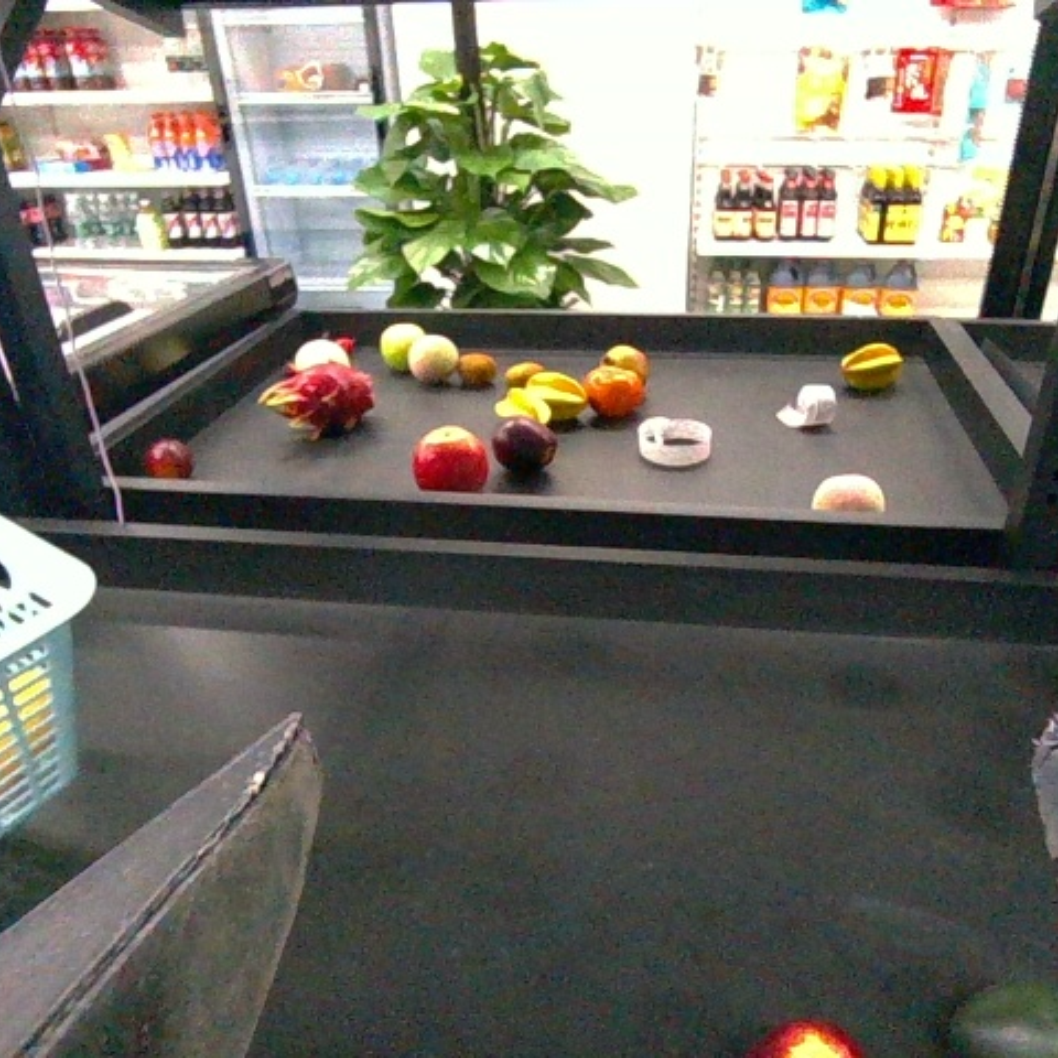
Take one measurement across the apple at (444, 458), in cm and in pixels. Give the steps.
Actual span ≈ 9.1 cm
Edge pixels: (413, 458), (488, 458)
Apparent span = 488 - 413 = 75 px
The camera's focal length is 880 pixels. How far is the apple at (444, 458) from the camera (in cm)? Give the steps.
Depth = focal length × actual span / apparent span = 880 × 9.1 / 75 = 106.8 cm
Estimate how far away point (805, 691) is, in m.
0.783
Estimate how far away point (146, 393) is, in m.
1.228
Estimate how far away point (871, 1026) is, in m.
0.527
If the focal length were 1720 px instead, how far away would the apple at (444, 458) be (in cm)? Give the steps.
Depth = focal length × actual span / apparent span = 1720 × 9.1 / 75 = 208.7 cm
